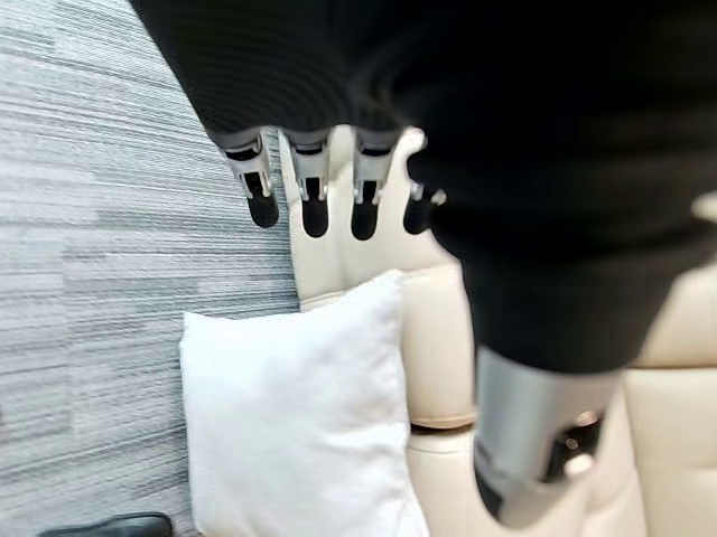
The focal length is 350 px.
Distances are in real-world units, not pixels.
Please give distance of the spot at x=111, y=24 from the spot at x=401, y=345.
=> 0.747 m.
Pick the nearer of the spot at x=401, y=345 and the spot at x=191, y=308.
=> The spot at x=401, y=345.
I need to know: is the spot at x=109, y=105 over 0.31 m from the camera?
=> Yes.
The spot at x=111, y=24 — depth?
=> 0.614 m.
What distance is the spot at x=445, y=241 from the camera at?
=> 0.061 m.
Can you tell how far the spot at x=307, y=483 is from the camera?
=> 0.422 m.
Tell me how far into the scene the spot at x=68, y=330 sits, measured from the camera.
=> 0.515 m.
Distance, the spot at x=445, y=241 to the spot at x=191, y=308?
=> 0.651 m.
